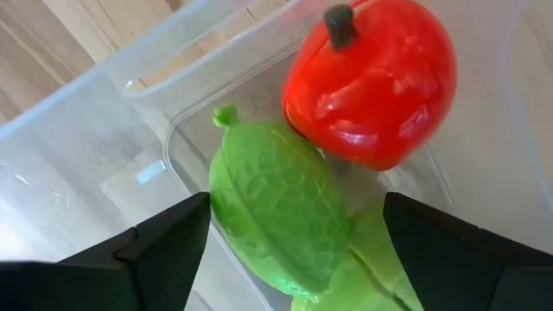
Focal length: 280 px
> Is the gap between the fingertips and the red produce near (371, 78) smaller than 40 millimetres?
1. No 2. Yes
1. No
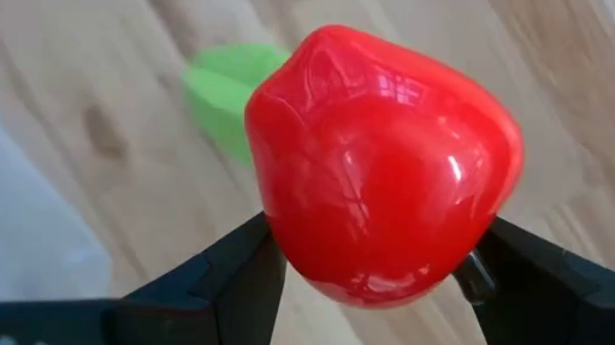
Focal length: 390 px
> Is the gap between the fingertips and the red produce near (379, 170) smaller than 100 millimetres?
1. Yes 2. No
1. Yes
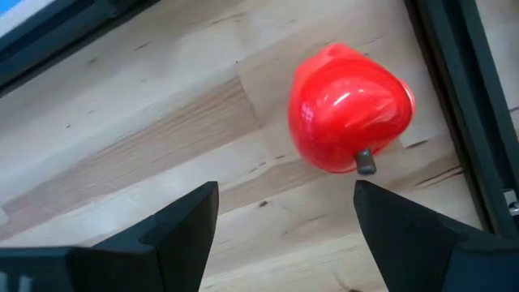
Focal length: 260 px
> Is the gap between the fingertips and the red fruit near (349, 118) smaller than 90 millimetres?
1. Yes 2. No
1. Yes
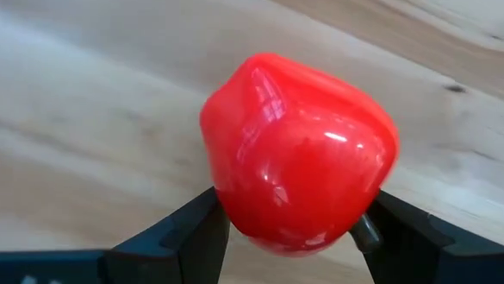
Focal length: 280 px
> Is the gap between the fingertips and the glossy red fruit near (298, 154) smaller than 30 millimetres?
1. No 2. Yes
1. No
